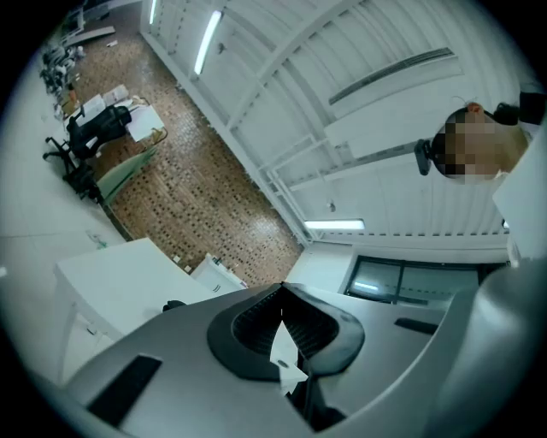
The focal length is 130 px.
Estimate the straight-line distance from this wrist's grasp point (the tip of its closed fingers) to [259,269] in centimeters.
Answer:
266.2

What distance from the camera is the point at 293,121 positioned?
65.14 inches

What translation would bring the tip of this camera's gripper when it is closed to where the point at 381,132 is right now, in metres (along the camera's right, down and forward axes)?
(0.989, -0.904, 0.807)

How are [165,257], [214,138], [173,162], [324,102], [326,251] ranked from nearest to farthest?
[165,257], [324,102], [173,162], [214,138], [326,251]

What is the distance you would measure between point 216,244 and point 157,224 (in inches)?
39.37

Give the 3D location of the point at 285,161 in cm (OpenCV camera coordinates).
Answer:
(10.3, -95.9, 201.6)

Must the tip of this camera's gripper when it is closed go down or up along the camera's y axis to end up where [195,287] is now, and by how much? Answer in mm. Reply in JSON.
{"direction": "down", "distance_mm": 277}

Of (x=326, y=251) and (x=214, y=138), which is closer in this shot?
(x=214, y=138)

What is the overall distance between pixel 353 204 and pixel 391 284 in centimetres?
161.9

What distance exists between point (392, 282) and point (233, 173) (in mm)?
3570

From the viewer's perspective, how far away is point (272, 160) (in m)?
2.068

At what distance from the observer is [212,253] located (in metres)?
2.034

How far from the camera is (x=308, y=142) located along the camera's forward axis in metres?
1.755

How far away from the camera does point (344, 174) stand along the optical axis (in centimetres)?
165.4

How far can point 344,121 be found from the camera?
1.074 metres

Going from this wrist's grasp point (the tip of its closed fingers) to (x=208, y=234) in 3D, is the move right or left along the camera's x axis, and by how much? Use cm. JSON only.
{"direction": "left", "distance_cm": 118.0}

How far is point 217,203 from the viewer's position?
2.130 meters

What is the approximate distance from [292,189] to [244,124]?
1.615m

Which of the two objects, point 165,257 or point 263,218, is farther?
point 263,218

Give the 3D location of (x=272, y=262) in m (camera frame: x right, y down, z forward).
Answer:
(-0.142, 0.926, 2.745)

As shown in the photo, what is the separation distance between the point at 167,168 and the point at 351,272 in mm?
3815

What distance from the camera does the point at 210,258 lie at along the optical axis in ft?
5.839

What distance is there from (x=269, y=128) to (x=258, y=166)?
861 mm

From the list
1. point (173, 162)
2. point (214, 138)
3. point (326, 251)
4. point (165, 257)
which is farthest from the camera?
point (326, 251)

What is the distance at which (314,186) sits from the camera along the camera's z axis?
232.0 centimetres

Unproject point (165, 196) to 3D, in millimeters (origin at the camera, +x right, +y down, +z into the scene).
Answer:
(-1757, -364, 1622)

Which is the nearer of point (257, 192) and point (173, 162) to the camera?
point (173, 162)
